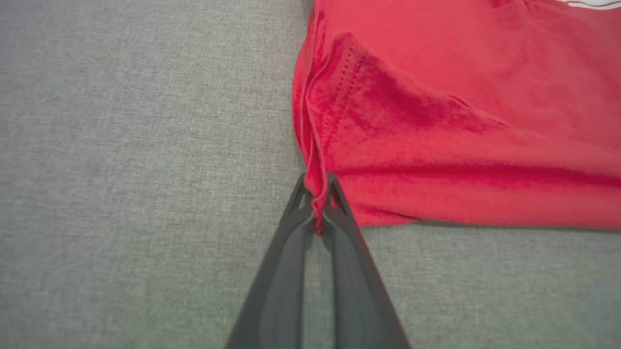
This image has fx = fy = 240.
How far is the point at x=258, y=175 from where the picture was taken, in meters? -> 0.116 m
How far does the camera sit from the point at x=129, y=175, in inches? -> 4.3 in
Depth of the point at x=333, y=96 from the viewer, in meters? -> 0.124 m
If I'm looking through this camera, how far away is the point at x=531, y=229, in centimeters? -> 12.4 cm
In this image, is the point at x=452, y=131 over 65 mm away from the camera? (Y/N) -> Y
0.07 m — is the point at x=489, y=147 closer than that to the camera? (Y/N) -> N
